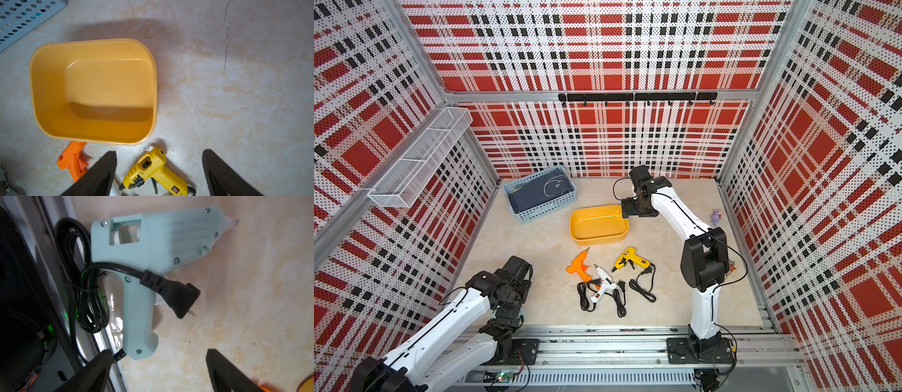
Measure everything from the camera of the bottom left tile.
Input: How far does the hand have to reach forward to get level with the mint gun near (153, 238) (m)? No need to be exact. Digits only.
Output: 0.02
